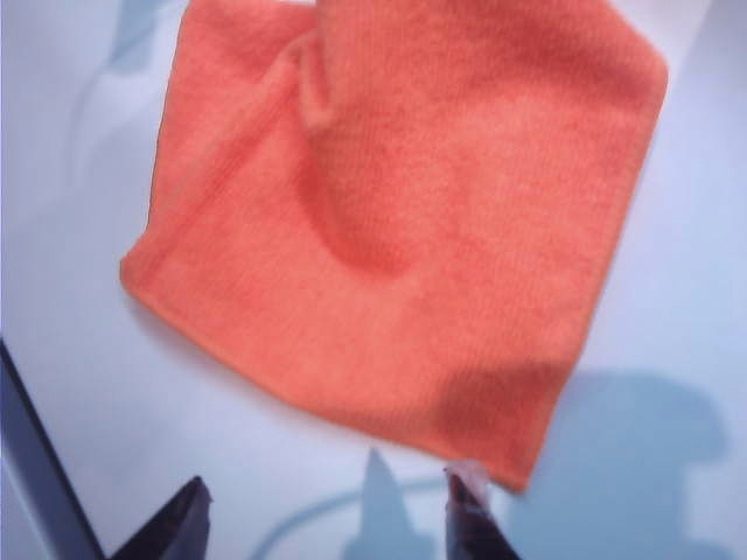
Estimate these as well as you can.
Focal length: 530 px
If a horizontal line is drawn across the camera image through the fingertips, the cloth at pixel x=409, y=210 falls above it.
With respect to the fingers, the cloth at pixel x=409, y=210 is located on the right.
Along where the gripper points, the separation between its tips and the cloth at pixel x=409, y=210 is 99 mm.
